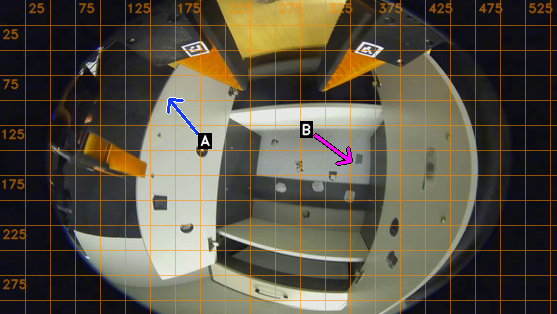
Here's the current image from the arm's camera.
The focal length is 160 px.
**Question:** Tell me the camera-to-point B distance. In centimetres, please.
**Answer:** 58.5 cm.

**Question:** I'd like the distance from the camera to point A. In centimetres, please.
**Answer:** 26.2 cm.

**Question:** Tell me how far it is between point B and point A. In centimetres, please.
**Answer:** 64.5 cm.

